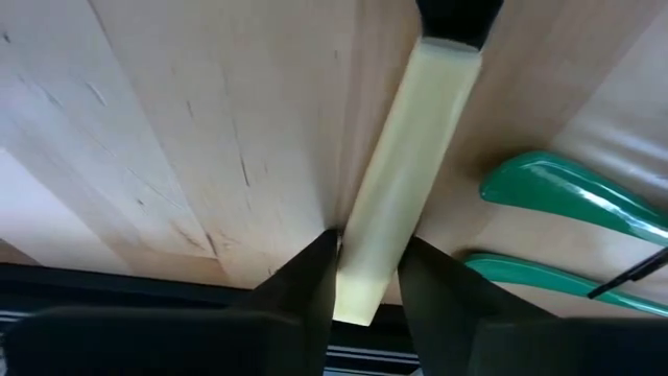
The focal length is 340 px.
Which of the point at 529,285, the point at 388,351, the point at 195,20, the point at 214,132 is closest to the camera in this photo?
the point at 195,20

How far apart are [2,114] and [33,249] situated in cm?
9.0

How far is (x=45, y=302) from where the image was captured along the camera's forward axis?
0.497 feet

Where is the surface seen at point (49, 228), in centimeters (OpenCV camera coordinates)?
(-10.6, 1.4, 12.3)

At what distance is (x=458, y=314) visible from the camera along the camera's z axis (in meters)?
0.06

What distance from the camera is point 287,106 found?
6.9 cm

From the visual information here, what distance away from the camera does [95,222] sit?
11.7cm

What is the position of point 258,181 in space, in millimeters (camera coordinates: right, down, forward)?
(-21, -3, 90)

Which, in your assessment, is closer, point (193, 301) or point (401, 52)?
point (401, 52)

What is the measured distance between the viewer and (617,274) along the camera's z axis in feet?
0.36

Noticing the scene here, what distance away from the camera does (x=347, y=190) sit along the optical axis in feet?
0.29

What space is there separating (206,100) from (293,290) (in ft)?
0.14

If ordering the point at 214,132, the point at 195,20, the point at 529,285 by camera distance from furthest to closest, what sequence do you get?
1. the point at 529,285
2. the point at 214,132
3. the point at 195,20

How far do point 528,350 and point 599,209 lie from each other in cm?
5.6

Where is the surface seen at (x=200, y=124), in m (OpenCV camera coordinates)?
(-0.030, -0.015, 0.075)

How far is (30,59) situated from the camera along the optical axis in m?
0.07

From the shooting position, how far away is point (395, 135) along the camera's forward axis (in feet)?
0.23

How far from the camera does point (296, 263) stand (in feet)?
0.26

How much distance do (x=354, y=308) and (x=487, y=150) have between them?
65 mm

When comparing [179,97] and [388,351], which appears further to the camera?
[388,351]

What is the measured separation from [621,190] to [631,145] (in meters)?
0.01

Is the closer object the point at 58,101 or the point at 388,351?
the point at 58,101

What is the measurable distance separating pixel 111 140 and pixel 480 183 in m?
0.09
